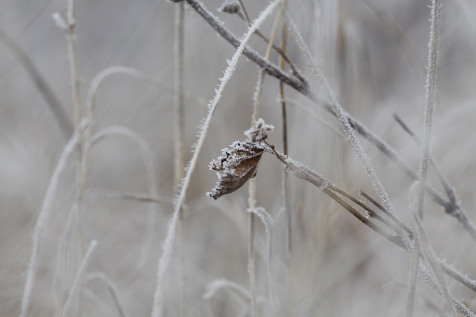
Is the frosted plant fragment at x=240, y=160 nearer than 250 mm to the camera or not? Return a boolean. true
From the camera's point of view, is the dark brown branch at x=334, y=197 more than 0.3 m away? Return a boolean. false
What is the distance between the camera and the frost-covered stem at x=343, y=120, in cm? about 14.5 cm
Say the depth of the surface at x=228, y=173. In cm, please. about 12.5 cm
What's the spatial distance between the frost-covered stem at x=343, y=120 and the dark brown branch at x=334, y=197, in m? about 0.033 m
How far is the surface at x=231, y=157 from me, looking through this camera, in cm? about 12.6 cm
